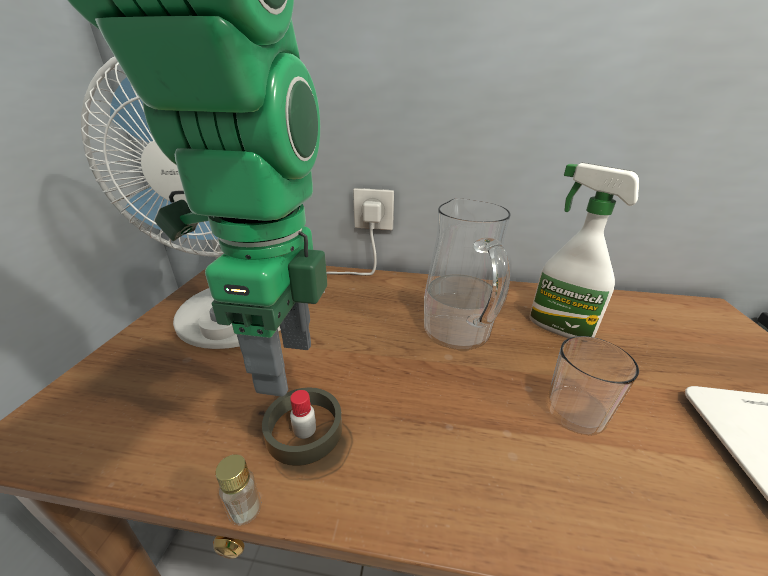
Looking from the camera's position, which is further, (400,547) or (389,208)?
(389,208)

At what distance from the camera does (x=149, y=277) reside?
32.10 inches

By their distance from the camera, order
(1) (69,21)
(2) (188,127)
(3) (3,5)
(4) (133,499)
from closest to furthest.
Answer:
(2) (188,127)
(4) (133,499)
(3) (3,5)
(1) (69,21)

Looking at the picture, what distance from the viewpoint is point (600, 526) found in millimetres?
327

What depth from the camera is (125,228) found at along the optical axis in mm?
740

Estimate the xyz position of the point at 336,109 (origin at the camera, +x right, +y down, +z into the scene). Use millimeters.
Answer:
(-88, -332, 637)

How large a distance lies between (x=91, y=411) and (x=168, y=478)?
167mm

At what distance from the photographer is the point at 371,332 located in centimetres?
58.3

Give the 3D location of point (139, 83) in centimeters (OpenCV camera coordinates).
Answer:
(-13.0, -10.9, 18.2)

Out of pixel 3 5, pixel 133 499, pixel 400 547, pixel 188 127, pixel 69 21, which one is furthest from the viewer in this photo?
pixel 69 21

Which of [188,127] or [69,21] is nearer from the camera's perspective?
[188,127]

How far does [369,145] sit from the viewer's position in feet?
2.163

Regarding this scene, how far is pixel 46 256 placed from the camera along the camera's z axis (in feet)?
1.946

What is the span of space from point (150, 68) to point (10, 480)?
1.486 ft

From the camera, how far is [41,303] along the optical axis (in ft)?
1.942

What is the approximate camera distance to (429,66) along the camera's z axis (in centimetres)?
58.1

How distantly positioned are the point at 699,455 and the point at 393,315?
44.0 centimetres

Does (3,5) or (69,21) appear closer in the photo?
(3,5)

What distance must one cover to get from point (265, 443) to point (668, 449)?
1.537 feet

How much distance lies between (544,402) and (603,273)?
0.213 meters

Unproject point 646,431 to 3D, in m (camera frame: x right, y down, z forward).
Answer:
(0.321, 0.175, 0.419)

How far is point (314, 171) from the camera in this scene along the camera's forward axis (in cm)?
70.1

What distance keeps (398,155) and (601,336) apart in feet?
1.594
